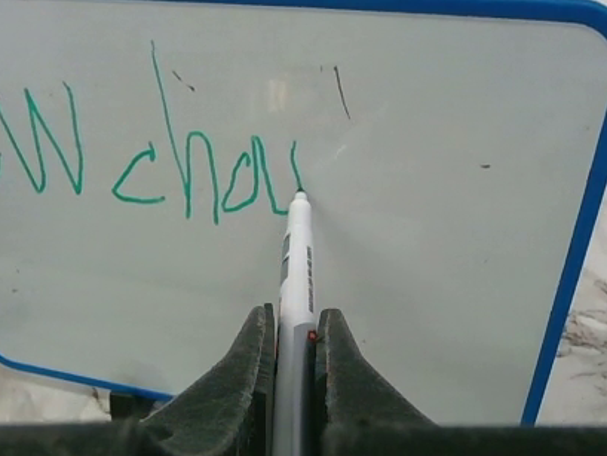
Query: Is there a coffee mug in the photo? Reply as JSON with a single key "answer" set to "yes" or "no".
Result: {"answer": "no"}
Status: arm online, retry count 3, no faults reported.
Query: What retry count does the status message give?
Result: 3 retries
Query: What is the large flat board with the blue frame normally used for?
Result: It is normally used for writing or drawing things that can be wiped off later.
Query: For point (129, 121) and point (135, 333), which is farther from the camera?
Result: It's point (135, 333).
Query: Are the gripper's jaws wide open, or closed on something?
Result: The gripper is closed on something held between its jaws.
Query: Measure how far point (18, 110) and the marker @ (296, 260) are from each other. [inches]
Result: The distance is about 5.5 inches.
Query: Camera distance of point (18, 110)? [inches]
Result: Roughly 9.2 inches.
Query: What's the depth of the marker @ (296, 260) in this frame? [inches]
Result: Somewhere near 6.7 inches.
